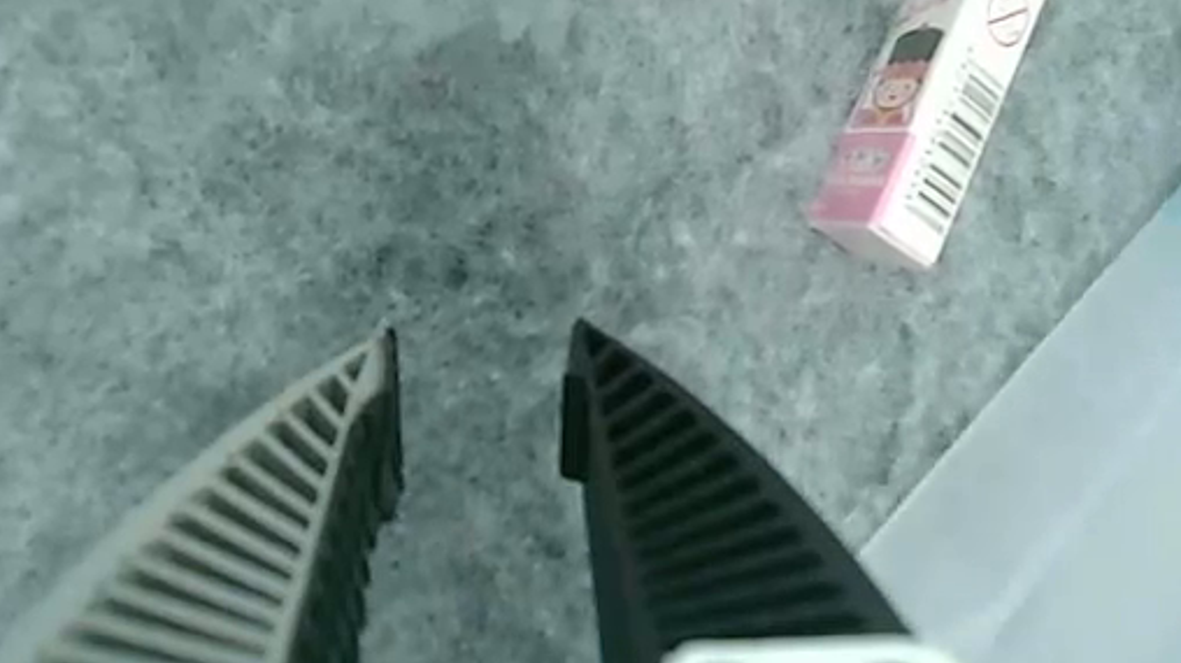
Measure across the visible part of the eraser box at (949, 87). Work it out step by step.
Physical span: about 2.4 cm
Opposite edges: (878, 58), (998, 108)
Span in pixels = sqrt((998 - 878)^2 + (108 - 58)^2) = 130 px
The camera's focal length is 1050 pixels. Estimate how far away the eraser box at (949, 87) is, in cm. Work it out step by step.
Depth = focal length * physical span / span in pixels = 1050 * 2.4 / 130 = 19.4 cm
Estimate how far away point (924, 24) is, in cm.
20.5
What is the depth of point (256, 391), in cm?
15.3
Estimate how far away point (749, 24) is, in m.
0.20
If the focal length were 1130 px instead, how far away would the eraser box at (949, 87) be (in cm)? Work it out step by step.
Depth = focal length * physical span / span in pixels = 1130 * 2.4 / 130 = 20.9 cm
